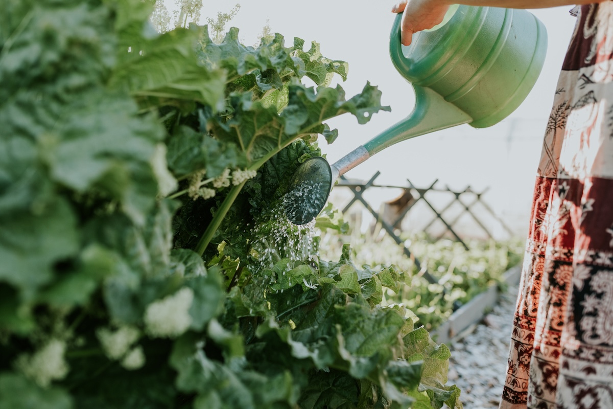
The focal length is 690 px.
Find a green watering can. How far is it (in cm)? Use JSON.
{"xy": [444, 88], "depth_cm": 138.5}
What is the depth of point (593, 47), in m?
1.081
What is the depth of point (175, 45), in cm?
87.9
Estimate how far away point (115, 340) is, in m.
0.798
